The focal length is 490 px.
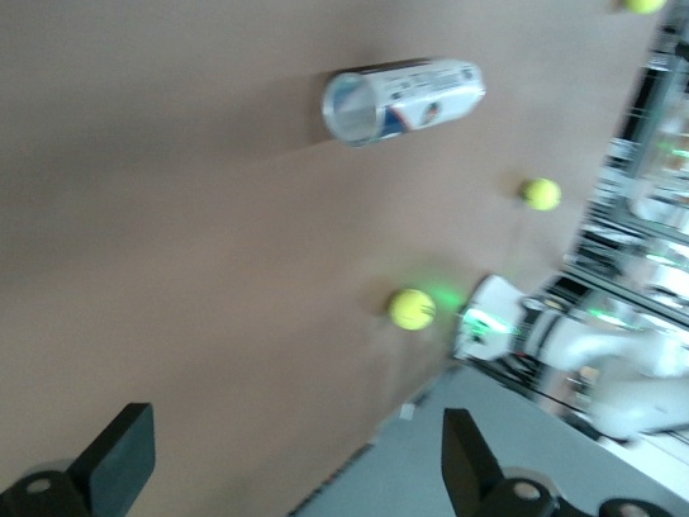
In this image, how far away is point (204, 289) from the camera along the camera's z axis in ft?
1.63

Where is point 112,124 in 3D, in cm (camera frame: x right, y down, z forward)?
(-17.3, -10.0, 35.7)

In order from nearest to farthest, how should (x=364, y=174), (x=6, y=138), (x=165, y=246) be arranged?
(x=6, y=138) → (x=165, y=246) → (x=364, y=174)

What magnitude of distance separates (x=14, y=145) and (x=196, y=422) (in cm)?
37.6

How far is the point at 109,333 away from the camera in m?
0.43

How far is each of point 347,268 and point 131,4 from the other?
0.43m

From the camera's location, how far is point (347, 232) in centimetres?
64.6

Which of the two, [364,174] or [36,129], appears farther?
[364,174]

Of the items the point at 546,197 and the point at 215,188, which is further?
the point at 546,197

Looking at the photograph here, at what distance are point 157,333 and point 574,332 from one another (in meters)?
0.87

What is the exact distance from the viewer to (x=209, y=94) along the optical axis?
40.8 cm

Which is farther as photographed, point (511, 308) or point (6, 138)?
point (511, 308)

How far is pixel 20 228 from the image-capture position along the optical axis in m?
0.34

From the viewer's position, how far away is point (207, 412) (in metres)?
0.58

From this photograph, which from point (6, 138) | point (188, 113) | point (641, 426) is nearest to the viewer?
point (6, 138)

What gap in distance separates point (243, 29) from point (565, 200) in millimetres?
1179

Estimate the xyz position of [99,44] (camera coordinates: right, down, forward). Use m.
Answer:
(-0.169, -0.147, 0.327)

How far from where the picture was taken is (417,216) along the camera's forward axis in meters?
0.77

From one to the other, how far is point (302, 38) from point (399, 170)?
10.36 inches

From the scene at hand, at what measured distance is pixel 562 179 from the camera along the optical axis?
4.115 feet

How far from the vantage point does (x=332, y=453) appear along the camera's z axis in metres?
0.90

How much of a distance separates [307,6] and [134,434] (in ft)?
1.37

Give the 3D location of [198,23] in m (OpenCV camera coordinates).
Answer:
(-0.114, -0.183, 0.374)
